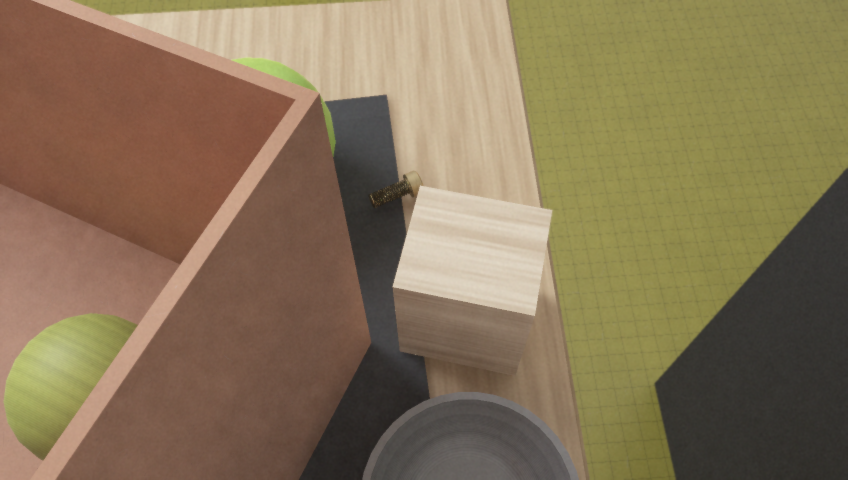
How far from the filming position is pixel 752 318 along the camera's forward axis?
848 mm

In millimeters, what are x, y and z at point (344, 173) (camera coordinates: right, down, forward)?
(-40, -34, 367)

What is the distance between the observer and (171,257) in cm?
33.6

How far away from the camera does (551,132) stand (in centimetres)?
146.4

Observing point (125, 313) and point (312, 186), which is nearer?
point (312, 186)

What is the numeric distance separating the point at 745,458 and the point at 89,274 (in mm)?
821

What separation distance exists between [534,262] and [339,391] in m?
0.101

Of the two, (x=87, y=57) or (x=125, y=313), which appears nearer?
(x=87, y=57)

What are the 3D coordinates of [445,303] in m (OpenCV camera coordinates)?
(0.008, 0.023, 0.263)

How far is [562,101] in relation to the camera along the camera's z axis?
4.928ft

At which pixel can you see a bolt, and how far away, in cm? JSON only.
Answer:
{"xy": [397, 190], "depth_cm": 35.1}

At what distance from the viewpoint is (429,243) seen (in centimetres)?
27.0

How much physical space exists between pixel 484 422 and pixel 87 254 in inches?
7.97

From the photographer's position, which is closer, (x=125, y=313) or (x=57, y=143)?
(x=57, y=143)

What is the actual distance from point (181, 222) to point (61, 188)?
0.247 ft

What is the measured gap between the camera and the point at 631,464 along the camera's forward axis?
115.0cm

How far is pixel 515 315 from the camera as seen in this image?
0.259 m

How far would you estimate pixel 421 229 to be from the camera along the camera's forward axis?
272 mm
